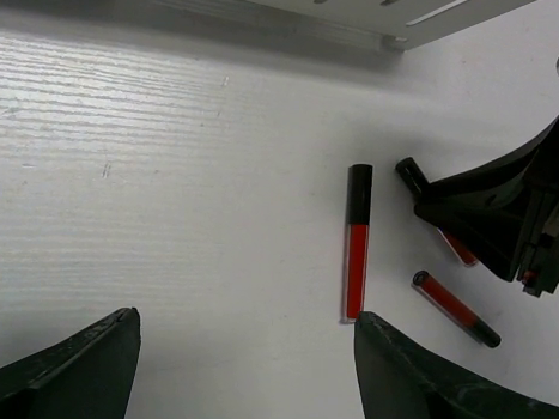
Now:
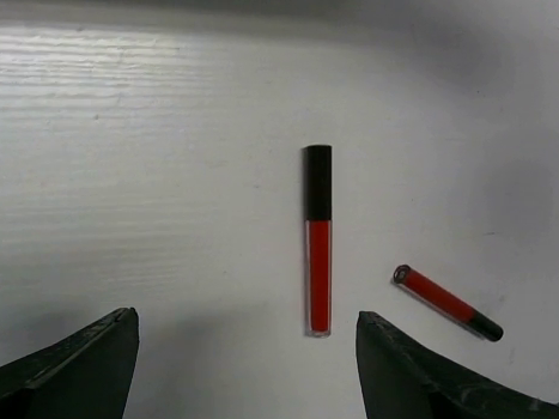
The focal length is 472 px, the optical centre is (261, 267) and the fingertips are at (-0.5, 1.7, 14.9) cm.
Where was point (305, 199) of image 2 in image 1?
[348, 207]
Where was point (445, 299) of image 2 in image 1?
[454, 305]
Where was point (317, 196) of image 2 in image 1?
[360, 204]
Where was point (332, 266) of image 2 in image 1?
[366, 263]
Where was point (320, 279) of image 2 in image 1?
[357, 273]
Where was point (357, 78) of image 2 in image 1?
[395, 116]
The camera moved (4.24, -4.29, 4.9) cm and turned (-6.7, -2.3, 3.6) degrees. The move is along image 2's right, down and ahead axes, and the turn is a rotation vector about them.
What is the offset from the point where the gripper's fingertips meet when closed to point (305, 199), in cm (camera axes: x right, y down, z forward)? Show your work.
Same point in image 1: (348, 207)
Lens distortion: small
Without the rotation = (348, 207) rotated by (6.7, 2.3, -3.6) degrees = (364, 143)
Disparity in x = 364 − 305 = 59 px
Pixels from centre = 364 − 261 = 103 px
Depth = (focal length × move right − pixels from centre × move ahead) / disparity = (472 × 4.24 − 103 × 4.9) / 59 = (2001.28 − 504.7) / 59 = 1496.58 / 59 = 25.4 cm
Right of the camera = (x − centre x) × depth / focal length = (305 − 261) × 25.4 / 472 = 2.4 cm
Down from the camera = (y − centre y) × depth / focal length = (199 − 267) × 25.4 / 472 = -3.7 cm
Offset = (right, down, depth) − fingertips = (2.4, -3.7, 25.4) − (-0.5, 1.7, 14.9) = (2.9, -5.4, 10.5) cm
Is that point where the fingertips would close? no
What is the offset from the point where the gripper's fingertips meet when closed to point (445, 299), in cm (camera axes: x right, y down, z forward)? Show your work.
Same point in image 1: (454, 305)
Lens distortion: small
Without the rotation = (454, 305) rotated by (6.7, 2.3, -3.6) degrees = (477, 237)
Disparity in y = 237 − 299 = -62 px
Pixels from centre = 237 − 267 = -30 px
Depth = (focal length × move down − pixels from centre × move ahead) / disparity = (472 × (-4.29) − (-30) × 4.9) / (-62) = (-2024.88 − (-147)) / (-62) = -1877.88 / (-62) = 30.3 cm
Right of the camera = (x − centre x) × depth / focal length = (445 − 261) × 30.3 / 472 = 11.8 cm
Down from the camera = (y − centre y) × depth / focal length = (299 − 267) × 30.3 / 472 = 2.1 cm
Offset = (right, down, depth) − fingertips = (11.8, 2.1, 30.3) − (-0.5, 1.7, 14.9) = (12.3, 0.4, 15.4) cm
Is that point where the fingertips would close? no
